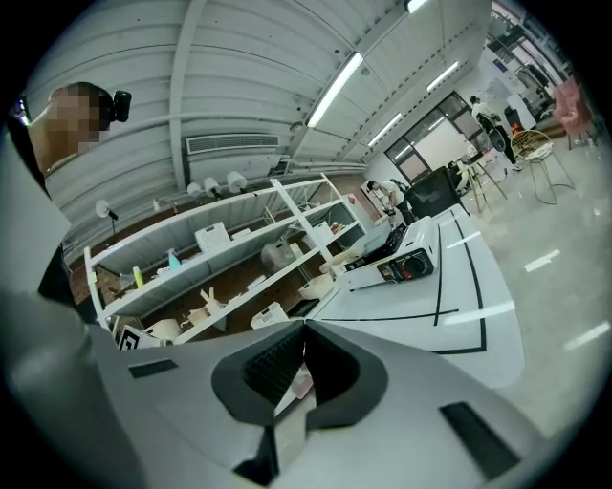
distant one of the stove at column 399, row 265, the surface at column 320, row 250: The surface at column 320, row 250
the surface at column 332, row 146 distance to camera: 3.2 m
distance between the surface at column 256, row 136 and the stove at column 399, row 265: 2.2 m
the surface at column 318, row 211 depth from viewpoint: 1.9 m
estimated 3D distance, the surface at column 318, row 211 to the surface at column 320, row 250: 0.6 m
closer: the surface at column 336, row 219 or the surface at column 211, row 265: The surface at column 211, row 265
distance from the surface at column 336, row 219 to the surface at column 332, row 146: 2.2 m
